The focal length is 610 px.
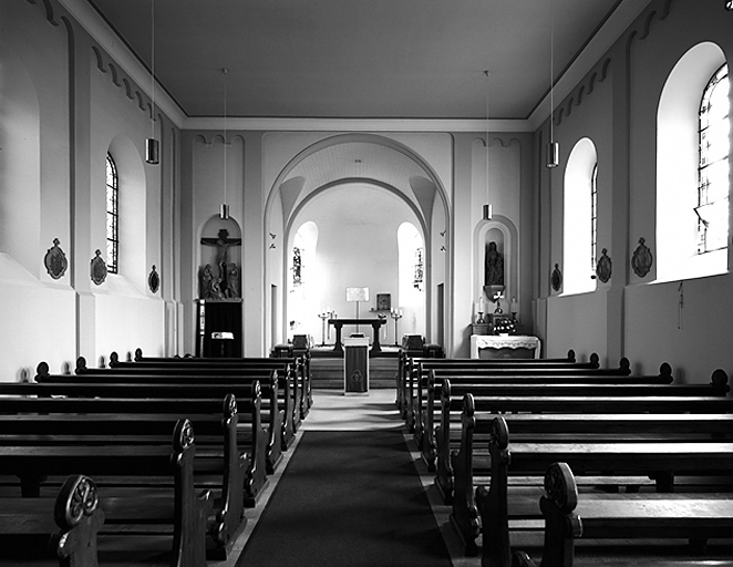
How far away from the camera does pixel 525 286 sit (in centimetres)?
1284

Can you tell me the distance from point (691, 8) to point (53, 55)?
744 centimetres

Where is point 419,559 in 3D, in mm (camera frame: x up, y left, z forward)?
(-1689, -322, 3717)

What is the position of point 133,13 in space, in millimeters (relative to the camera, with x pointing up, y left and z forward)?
(3660, 3164, 8250)

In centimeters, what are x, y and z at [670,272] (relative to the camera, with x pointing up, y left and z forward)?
(13, -369, 737)

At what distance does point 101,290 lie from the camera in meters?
8.69

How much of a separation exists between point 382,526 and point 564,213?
8.02 m

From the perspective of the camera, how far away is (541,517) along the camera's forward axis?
9.89 feet

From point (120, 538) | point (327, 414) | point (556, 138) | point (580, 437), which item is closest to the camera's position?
point (120, 538)

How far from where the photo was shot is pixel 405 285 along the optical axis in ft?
72.4

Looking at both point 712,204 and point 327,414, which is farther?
point 327,414

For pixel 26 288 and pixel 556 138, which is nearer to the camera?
pixel 26 288

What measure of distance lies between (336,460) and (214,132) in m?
8.67

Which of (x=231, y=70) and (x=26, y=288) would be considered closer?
(x=26, y=288)

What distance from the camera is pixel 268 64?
991 centimetres

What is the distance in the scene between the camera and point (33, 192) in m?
7.10

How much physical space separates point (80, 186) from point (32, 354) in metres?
2.45

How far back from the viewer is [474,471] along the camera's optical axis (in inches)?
170

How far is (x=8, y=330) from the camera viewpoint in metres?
6.34

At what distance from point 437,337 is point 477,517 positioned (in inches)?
468

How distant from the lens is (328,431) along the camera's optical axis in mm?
7789

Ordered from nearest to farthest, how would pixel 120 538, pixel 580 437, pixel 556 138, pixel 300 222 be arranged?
pixel 120 538 < pixel 580 437 < pixel 556 138 < pixel 300 222

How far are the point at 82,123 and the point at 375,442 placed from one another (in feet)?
18.7
